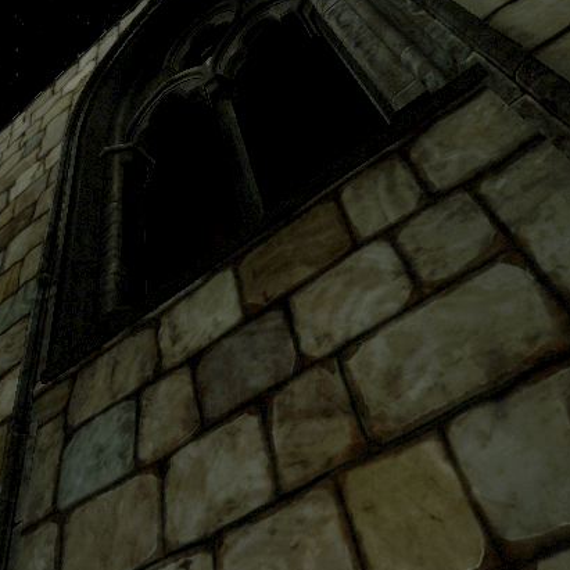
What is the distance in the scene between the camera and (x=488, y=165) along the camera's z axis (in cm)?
145

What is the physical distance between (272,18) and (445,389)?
148 inches

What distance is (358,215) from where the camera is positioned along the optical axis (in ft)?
5.50

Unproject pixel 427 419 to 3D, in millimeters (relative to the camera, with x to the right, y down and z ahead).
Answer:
(391, 367, 1148)

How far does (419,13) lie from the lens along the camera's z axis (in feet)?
6.89

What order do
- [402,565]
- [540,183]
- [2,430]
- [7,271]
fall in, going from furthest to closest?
[7,271] → [2,430] → [540,183] → [402,565]

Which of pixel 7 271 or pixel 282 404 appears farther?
pixel 7 271

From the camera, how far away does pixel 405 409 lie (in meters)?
1.20

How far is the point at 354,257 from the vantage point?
158cm

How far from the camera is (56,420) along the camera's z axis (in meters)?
2.18

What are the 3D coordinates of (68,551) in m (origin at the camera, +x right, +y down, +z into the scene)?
(-0.79, 0.99, 1.69)

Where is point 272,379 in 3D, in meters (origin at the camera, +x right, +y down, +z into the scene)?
(-0.04, 0.33, 1.53)

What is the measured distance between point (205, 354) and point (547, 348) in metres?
1.24

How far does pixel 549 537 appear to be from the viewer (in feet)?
2.82

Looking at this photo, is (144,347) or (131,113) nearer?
(144,347)

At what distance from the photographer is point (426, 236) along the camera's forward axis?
1.44 m

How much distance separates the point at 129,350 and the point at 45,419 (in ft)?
1.87

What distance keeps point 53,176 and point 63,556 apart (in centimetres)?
315

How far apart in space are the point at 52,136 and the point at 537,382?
15.9 feet

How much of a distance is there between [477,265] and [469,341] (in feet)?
0.83

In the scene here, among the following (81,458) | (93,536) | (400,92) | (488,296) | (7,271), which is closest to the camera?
(488,296)

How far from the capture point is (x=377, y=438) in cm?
120

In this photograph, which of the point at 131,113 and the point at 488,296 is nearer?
the point at 488,296
